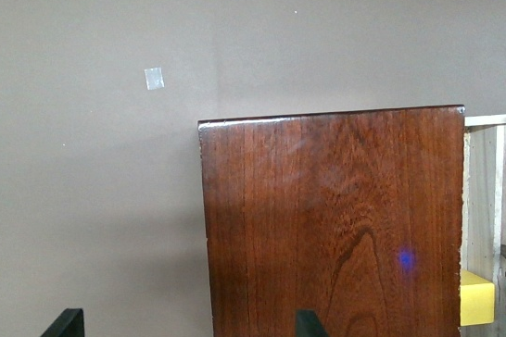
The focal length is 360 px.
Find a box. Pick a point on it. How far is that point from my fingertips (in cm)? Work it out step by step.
Where the fingertips would meet: pixel (189, 318), depth ~ 16.4 cm
Box: pixel (330, 253), depth ~ 35.2 cm
Ahead = object depth - fingertip depth = 35.2 - 16.4 = 18.8 cm
Right of the fingertips ~ 12.6 cm
Down from the fingertips ~ 0.7 cm
Total distance = sqrt(ahead**2 + right**2 + down**2) = sqrt(18.8**2 + 12.6**2 + 0.7**2) = 22.6 cm
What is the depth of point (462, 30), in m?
0.538
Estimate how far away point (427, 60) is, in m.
0.542
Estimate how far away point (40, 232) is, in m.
0.550
